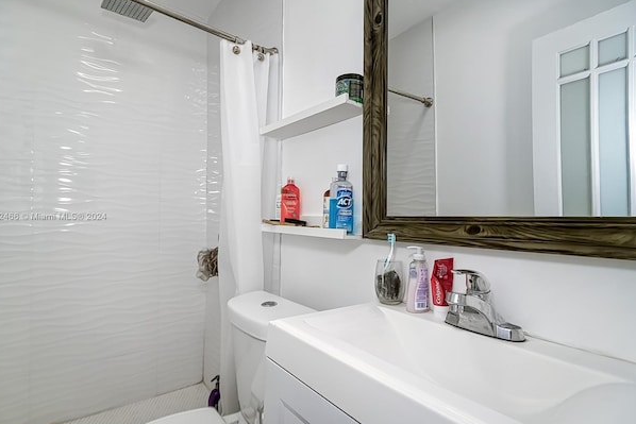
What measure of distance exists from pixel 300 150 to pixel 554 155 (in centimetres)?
91

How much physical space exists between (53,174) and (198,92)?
91cm

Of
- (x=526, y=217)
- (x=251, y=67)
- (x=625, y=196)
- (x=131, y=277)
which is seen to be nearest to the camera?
(x=625, y=196)

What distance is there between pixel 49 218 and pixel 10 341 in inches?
23.4

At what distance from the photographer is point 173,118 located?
1.92 meters

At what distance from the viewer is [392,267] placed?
2.90ft

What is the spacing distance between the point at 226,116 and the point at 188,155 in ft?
2.42

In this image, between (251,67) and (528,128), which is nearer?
(528,128)

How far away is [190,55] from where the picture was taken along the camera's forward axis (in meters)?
2.00

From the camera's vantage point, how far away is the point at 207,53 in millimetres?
2050

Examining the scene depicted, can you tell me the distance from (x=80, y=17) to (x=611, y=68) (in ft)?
7.13

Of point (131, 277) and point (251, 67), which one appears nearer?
point (251, 67)

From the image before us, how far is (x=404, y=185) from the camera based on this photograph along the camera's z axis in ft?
3.01

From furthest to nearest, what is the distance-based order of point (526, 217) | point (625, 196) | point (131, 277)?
point (131, 277) > point (526, 217) > point (625, 196)

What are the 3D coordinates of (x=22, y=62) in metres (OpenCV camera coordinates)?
(-1.40, -0.71, 1.51)

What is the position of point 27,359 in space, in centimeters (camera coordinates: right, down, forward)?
(-139, 71, 149)

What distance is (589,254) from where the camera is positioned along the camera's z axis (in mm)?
561

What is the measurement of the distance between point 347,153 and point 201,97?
1.34m

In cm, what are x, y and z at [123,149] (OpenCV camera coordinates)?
(-107, -34, 175)

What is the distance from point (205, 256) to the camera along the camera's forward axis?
195 cm

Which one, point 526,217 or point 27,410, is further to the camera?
point 27,410

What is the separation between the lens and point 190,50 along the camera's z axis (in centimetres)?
200

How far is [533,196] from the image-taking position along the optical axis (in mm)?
668
